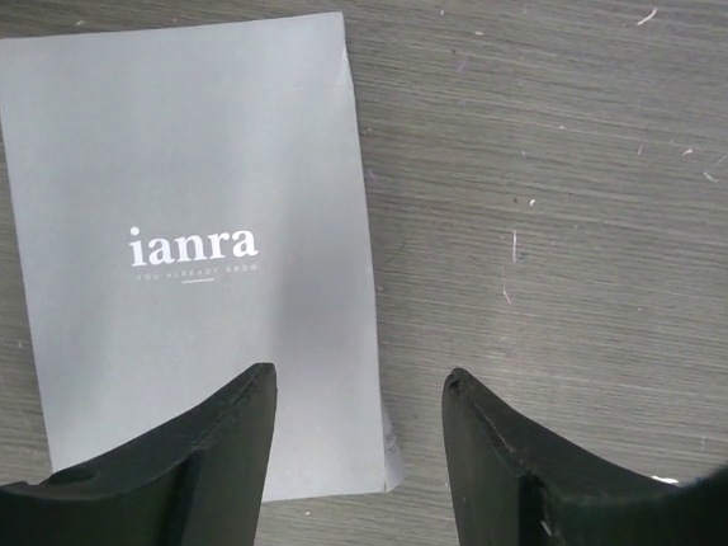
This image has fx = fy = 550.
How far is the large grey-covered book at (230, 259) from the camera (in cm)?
24.8
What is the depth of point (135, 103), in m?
0.243
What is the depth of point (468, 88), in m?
0.284
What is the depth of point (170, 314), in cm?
25.1
